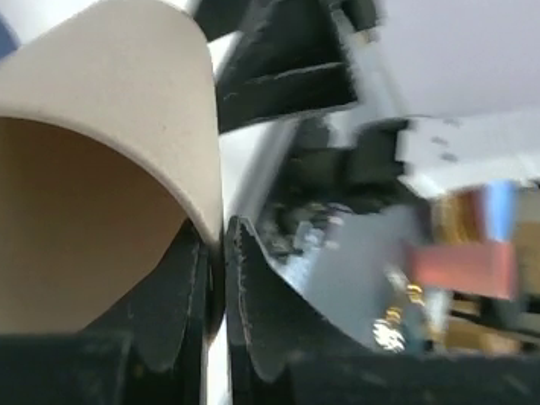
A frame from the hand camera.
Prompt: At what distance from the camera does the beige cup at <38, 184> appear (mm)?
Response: 185 mm

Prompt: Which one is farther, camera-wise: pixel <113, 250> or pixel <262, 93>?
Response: pixel <262, 93>

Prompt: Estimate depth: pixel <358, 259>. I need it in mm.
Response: 821 mm

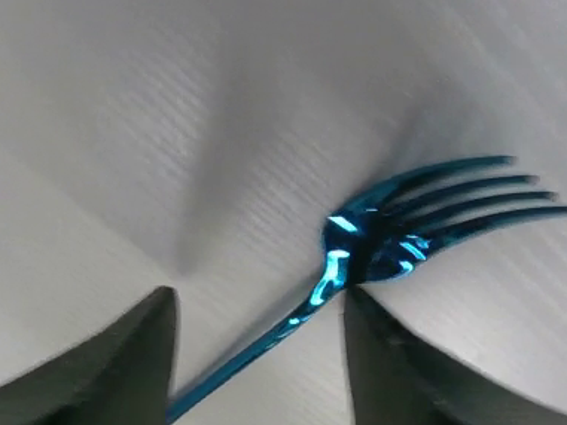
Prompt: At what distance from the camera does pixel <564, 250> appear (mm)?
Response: 131 mm

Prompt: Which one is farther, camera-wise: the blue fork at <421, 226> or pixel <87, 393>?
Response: the blue fork at <421, 226>

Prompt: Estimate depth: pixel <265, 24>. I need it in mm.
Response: 107 mm

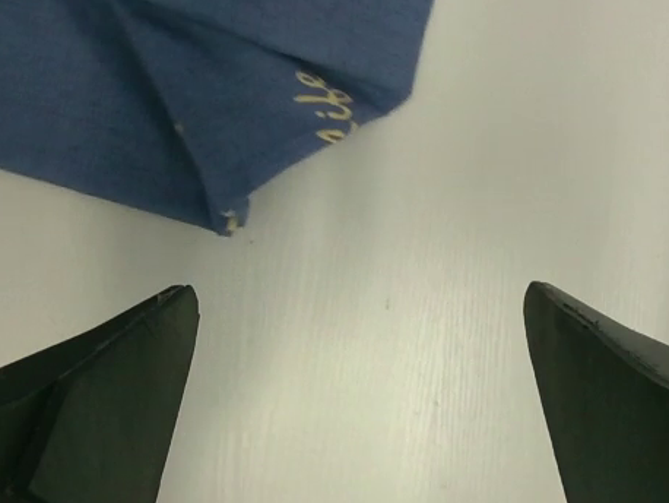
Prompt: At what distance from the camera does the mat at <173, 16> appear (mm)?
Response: 291 mm

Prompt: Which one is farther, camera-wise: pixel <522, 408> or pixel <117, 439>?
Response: pixel <522, 408>

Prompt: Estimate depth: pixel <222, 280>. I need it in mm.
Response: 312 mm

